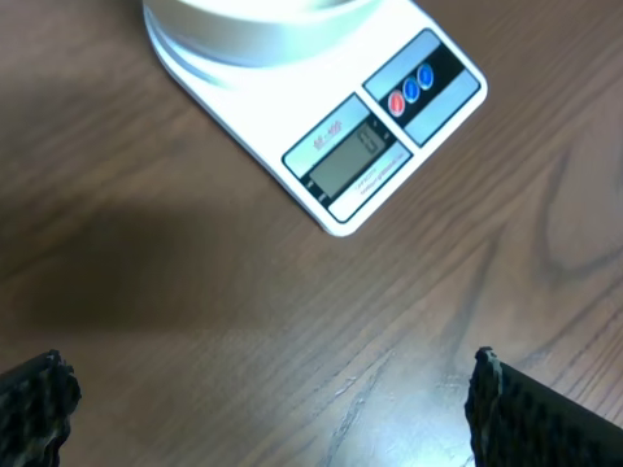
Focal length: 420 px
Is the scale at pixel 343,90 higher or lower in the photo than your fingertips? higher
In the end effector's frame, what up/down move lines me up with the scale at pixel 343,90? up by 37 millimeters
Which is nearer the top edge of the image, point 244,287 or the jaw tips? point 244,287
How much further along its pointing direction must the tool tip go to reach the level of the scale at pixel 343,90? about 205 millimeters
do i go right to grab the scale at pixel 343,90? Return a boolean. true
